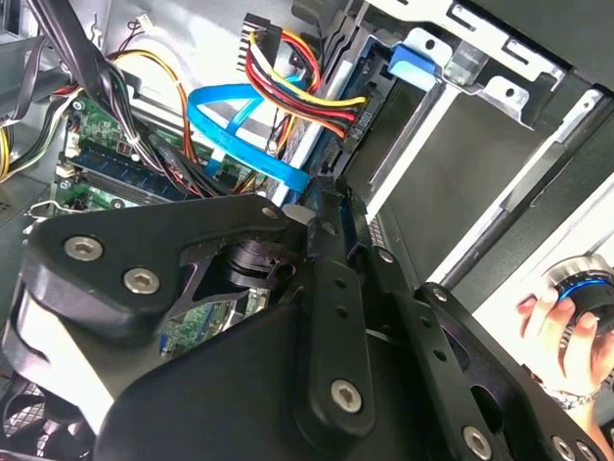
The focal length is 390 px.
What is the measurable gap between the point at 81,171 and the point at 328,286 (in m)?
0.283

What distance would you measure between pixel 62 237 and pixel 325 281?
5.3 centimetres

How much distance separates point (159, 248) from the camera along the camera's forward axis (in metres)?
0.078

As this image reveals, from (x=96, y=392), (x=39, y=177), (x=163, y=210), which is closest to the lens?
(x=96, y=392)

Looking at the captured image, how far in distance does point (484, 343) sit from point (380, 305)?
0.029 meters

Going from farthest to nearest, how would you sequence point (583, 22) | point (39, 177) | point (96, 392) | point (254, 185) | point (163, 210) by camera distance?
point (39, 177)
point (254, 185)
point (583, 22)
point (163, 210)
point (96, 392)

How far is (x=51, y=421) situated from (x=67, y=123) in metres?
0.237

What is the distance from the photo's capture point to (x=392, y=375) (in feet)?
0.271

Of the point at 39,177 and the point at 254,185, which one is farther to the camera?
the point at 39,177

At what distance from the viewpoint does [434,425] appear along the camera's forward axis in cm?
6.8

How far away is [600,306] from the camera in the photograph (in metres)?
0.355

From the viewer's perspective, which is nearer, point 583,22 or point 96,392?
point 96,392

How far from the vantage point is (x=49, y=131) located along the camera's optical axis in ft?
0.958

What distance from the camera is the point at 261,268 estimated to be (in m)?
0.110

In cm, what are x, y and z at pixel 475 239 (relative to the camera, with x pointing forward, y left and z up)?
(16.5, -7.2, -0.4)

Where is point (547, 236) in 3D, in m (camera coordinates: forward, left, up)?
(0.157, -0.098, -0.002)

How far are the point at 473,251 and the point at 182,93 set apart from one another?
0.709 ft

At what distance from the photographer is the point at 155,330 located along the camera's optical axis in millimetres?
70

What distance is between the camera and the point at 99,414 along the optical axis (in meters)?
0.062

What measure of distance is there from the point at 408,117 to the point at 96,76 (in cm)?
15.4

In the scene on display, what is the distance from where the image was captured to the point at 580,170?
141 mm

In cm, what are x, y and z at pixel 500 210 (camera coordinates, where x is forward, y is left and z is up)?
(15.8, -7.9, 0.8)

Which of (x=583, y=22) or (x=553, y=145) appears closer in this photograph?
(x=583, y=22)
